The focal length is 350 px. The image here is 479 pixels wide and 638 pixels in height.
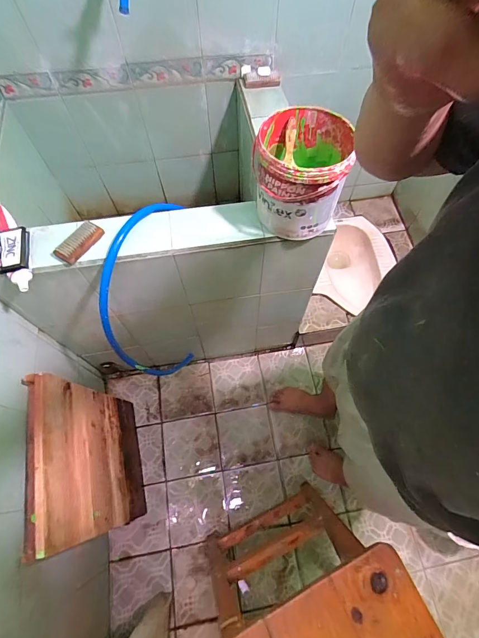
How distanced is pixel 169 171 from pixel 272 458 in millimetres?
1124

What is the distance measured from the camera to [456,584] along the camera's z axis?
1.288 metres

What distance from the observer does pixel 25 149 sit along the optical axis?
3.737 ft

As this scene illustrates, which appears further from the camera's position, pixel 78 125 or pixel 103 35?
pixel 78 125

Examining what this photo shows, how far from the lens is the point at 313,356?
4.839 ft

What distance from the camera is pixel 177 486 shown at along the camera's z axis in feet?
4.227

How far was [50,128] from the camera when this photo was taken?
1.089 m

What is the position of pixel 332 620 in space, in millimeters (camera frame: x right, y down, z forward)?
(125, 398, 480)

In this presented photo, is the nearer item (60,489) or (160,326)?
(60,489)

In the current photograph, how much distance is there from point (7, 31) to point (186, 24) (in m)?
0.466

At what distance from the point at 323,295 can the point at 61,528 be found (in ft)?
3.610

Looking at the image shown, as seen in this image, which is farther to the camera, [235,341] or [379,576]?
[235,341]

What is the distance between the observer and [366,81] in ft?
3.984

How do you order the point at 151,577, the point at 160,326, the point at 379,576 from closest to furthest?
the point at 379,576 < the point at 160,326 < the point at 151,577

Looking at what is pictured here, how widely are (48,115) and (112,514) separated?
3.866 feet

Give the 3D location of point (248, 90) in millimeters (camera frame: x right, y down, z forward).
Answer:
(27, -676, 994)

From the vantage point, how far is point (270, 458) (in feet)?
4.330

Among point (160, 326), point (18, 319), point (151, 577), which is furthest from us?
point (151, 577)

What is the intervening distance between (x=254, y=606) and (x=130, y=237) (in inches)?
46.69

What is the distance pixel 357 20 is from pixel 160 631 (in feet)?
6.407

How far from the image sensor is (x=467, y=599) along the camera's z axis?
125.8 centimetres

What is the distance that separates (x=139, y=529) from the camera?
4.061ft

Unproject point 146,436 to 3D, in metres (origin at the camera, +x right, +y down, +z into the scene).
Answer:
(-0.345, 0.434, 1.341)
